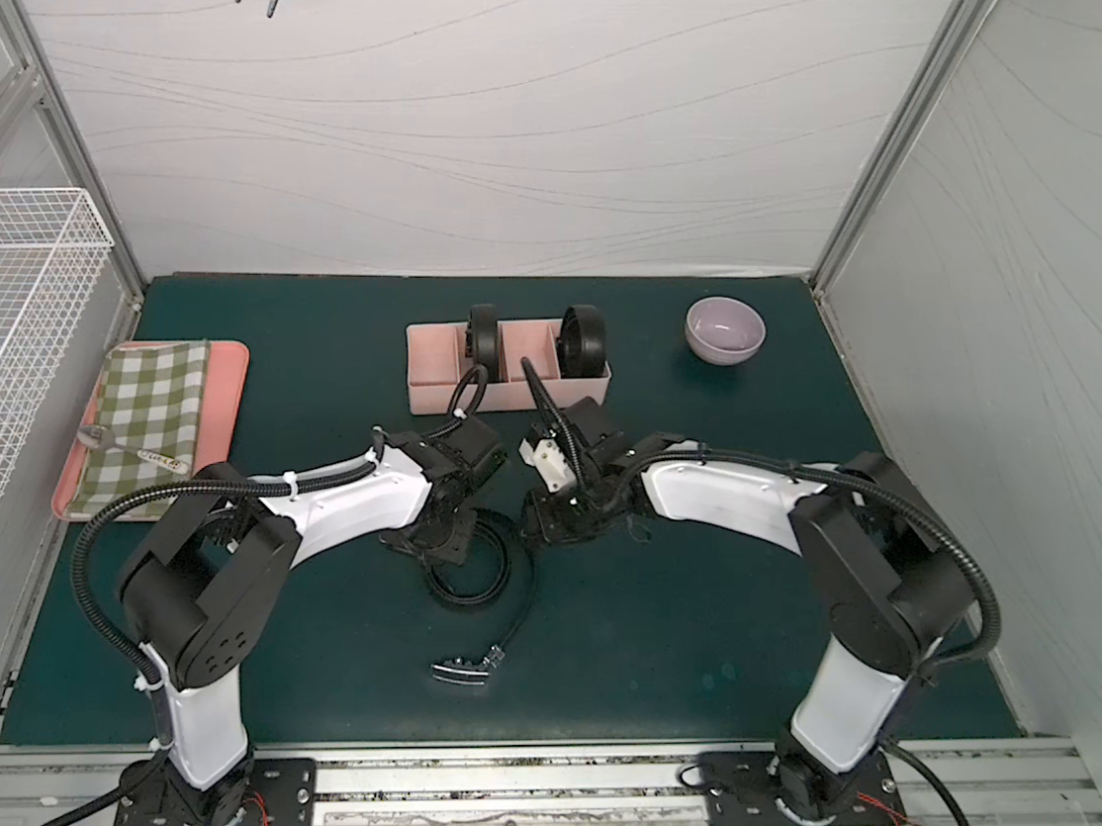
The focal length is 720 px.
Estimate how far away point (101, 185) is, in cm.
110.0
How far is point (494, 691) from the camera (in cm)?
83.6
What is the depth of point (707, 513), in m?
0.623
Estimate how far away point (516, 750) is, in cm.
79.1
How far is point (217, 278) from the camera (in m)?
1.241
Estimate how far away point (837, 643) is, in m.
0.525
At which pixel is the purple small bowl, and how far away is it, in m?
(719, 330), 1.138 m
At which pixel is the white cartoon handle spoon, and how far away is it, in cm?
(95, 436), 100.1 cm
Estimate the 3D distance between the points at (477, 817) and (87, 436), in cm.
69.4
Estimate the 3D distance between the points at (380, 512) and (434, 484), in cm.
6.5
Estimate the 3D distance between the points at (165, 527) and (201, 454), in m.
0.532
